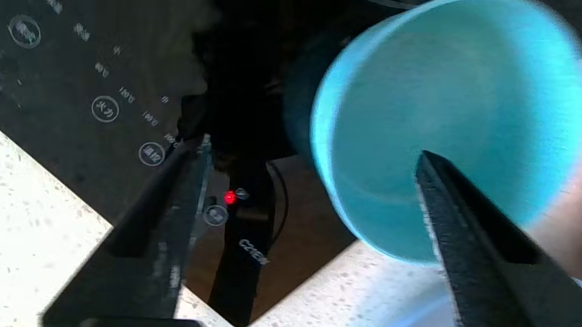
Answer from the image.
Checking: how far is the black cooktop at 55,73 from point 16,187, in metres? My estimate is 0.06 m.
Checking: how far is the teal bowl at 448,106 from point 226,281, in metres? My estimate is 0.15 m.
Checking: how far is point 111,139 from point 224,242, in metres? My estimate is 0.08 m.
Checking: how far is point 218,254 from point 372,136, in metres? My estimate is 0.10 m.
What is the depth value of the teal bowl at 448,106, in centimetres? The camera is 19 cm from the teal bowl at 448,106.
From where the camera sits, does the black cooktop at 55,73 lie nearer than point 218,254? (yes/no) Yes
